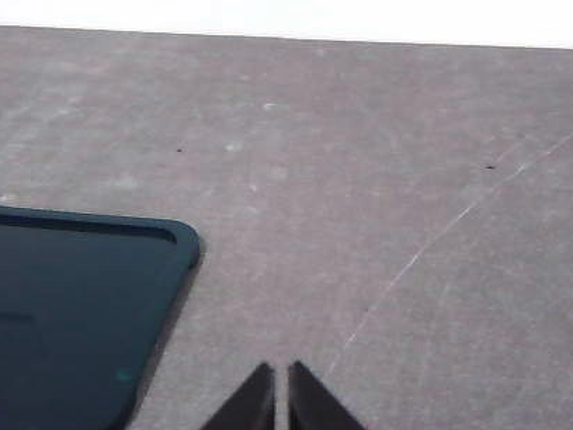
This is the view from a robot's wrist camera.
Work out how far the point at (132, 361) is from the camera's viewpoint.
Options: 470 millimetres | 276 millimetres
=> 276 millimetres
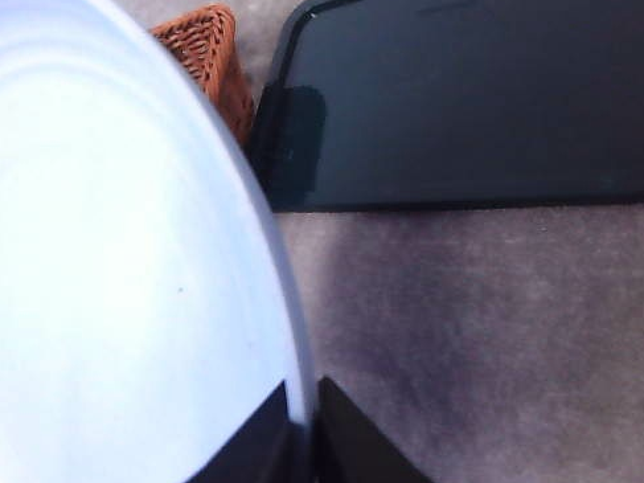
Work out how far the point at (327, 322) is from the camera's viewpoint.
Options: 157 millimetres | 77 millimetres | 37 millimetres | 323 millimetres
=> 323 millimetres
